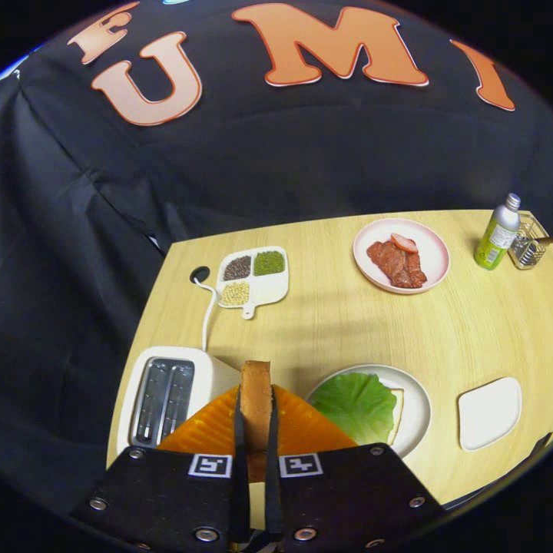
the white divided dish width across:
15.9 centimetres
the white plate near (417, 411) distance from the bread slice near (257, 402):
31.0 centimetres
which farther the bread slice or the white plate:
the white plate
